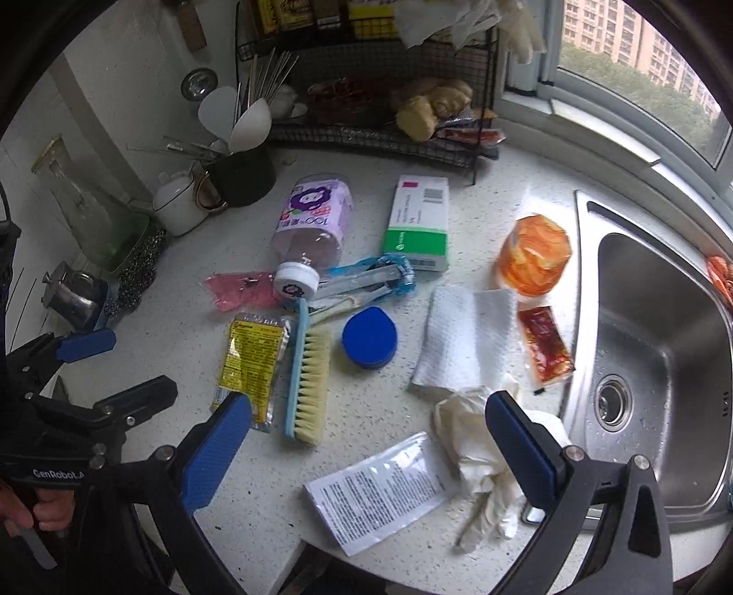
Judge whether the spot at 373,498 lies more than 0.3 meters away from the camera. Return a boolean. False
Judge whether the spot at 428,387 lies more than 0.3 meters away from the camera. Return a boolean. False
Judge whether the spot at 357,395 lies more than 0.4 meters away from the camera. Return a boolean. False
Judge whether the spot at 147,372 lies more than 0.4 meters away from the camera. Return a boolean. False
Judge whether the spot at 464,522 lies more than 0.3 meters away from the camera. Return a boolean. False
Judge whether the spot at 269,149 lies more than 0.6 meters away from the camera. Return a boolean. False
